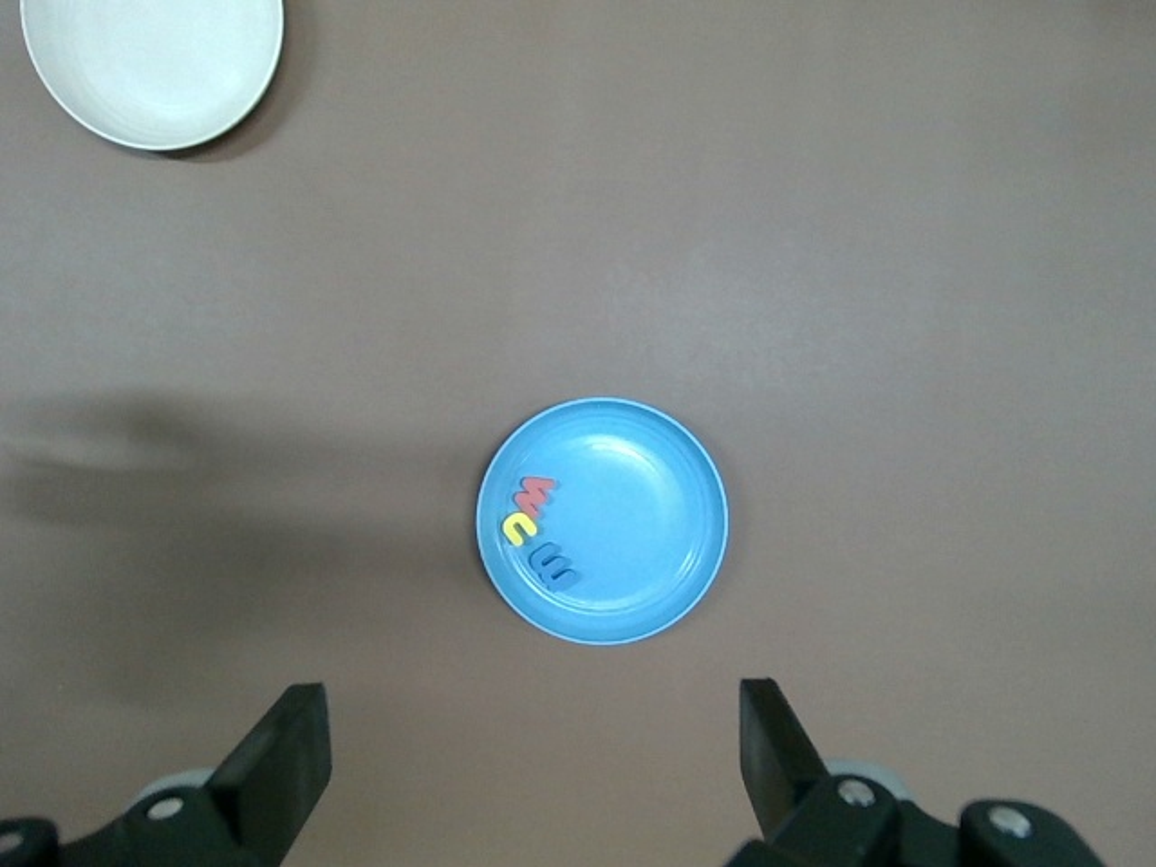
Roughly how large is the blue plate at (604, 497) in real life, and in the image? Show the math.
Real size ≈ 19.7 cm
Edge pixels: (477, 521), (727, 521)
Size in the image = 727 − 477 = 250 px
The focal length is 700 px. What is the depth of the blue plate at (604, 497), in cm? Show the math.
Depth = focal length × real size / size in the image = 700 × 19.7 / 250 = 55.2 cm
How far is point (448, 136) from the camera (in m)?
0.552
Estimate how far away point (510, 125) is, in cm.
55.1
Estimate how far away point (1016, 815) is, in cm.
9.5
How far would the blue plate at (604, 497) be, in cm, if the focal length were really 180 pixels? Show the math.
Depth = focal length × real size / size in the image = 180 × 19.7 / 250 = 14.2 cm
